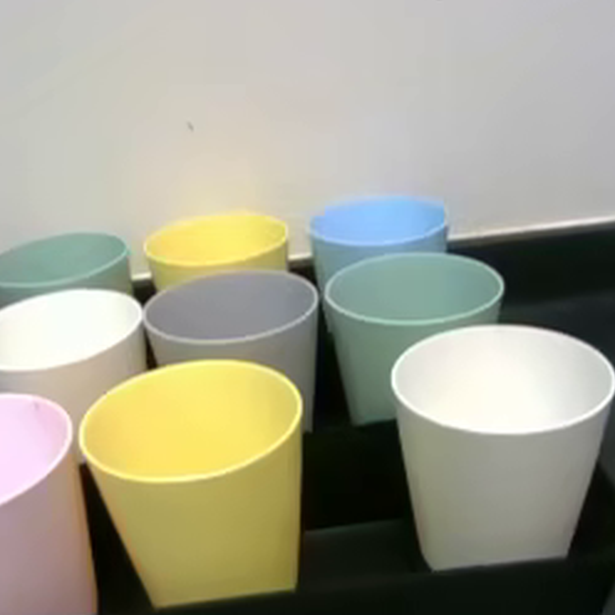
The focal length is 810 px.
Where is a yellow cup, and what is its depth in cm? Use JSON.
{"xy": [189, 432], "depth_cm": 30.1}
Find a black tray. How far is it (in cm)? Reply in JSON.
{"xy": [370, 608], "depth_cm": 27.4}
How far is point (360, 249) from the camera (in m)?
0.399
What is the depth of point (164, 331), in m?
0.376
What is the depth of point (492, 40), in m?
0.430
